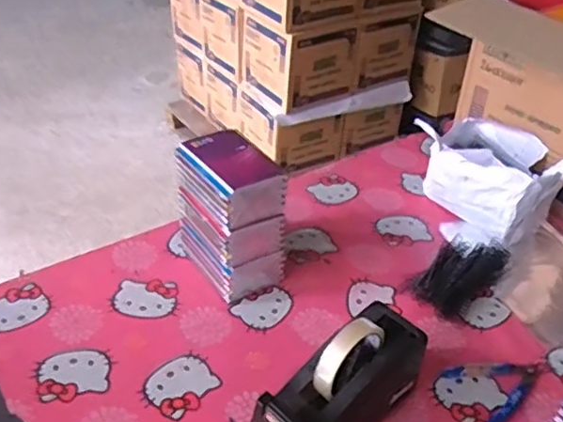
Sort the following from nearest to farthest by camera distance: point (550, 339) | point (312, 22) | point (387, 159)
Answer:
1. point (550, 339)
2. point (387, 159)
3. point (312, 22)

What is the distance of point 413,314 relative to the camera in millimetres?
832

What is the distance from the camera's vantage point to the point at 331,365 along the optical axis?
0.624m

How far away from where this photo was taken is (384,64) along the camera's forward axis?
8.612 ft

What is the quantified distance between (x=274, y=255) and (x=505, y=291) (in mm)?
438

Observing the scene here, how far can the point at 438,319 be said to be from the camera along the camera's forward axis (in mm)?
819

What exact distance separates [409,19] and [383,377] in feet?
6.947

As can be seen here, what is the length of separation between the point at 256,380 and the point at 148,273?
23.5 cm

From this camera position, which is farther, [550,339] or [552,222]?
[552,222]

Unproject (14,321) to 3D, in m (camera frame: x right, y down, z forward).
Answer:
(-0.336, 0.140, 0.790)

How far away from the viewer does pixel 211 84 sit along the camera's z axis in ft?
9.461

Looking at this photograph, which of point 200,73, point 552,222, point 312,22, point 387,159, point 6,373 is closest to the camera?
point 6,373

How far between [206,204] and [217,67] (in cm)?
210.8

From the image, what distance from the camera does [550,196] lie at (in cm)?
92.7

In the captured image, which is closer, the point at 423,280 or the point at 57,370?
the point at 57,370

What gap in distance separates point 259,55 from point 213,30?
1.301 ft

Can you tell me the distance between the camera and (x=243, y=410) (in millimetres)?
701

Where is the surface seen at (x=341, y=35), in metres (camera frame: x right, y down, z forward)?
(0.223, -0.652, 2.324)

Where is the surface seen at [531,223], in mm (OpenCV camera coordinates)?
(376, 18, 937)

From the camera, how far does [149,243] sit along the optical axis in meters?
0.921

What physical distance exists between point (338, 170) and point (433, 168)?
17.9 centimetres

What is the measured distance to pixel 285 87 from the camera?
226.0cm

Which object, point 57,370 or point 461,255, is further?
point 461,255
